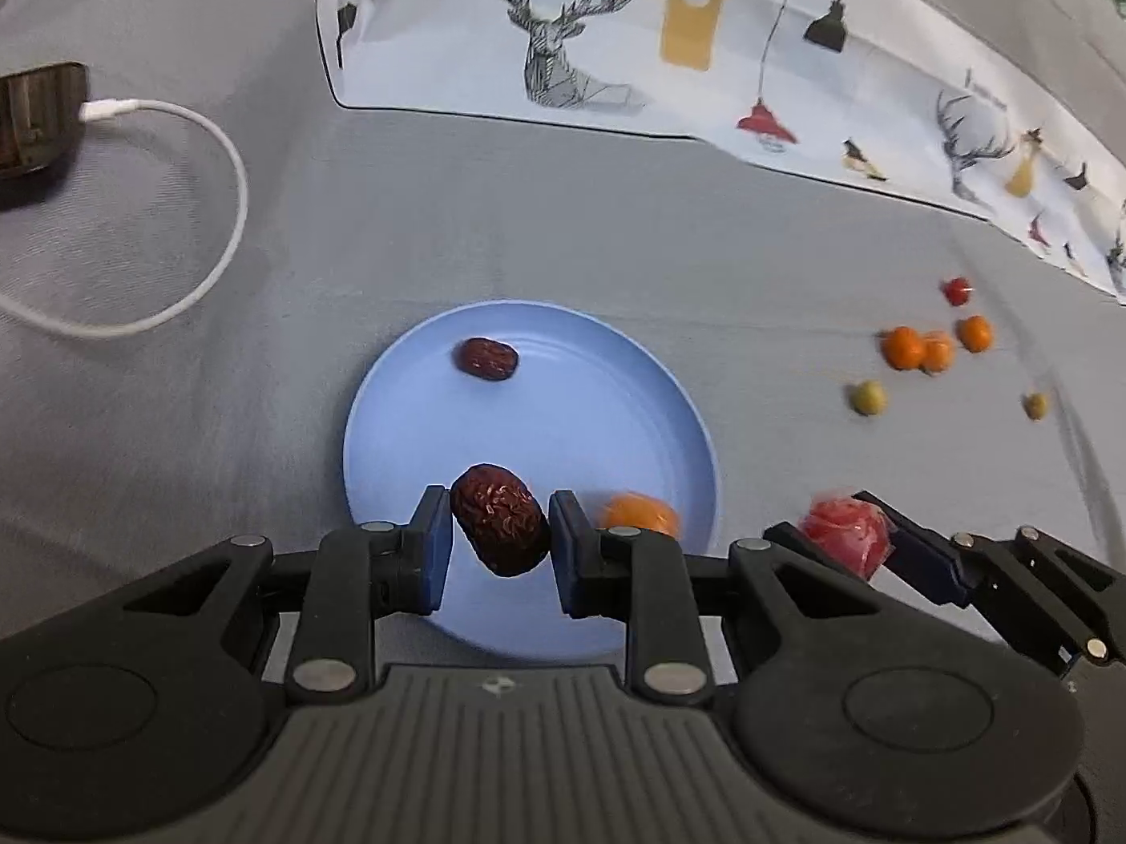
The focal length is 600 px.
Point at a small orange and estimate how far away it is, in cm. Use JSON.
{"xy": [902, 345], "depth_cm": 41.2}
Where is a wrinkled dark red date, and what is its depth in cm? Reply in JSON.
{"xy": [501, 518], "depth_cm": 13.0}
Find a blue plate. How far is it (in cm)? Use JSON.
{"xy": [590, 414], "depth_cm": 32.9}
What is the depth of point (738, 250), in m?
0.450
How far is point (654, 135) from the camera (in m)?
0.507
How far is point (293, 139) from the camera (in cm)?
35.9
